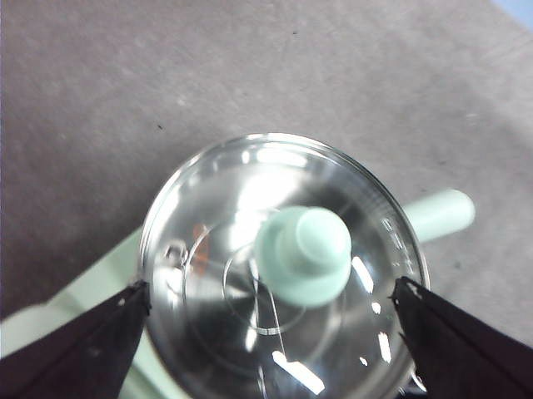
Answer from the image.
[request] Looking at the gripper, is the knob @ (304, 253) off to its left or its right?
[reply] right
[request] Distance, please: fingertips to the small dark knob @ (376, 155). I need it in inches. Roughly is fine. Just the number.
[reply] Not in the image.
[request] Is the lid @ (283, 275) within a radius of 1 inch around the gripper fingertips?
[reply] No.
